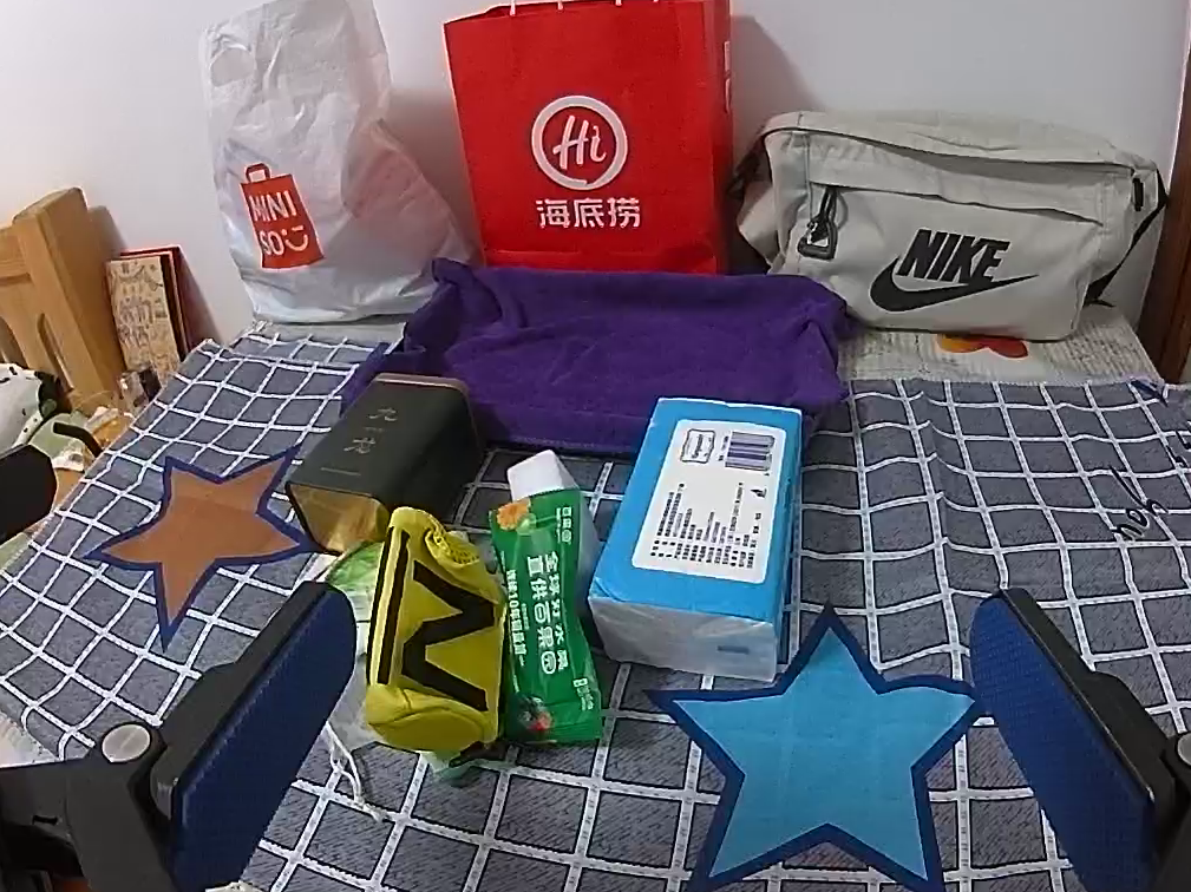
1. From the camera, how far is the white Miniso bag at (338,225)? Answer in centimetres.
About 58.2 centimetres.
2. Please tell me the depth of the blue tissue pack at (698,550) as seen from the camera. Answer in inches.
The blue tissue pack at (698,550) sits about 13.5 inches away.
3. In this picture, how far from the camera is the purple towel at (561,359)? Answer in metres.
The depth is 0.592 metres.
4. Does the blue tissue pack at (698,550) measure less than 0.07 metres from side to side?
Nope.
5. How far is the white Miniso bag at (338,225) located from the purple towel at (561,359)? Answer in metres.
Straight line: 0.234 metres.
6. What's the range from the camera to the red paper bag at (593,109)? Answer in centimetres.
57.4 centimetres from the camera.
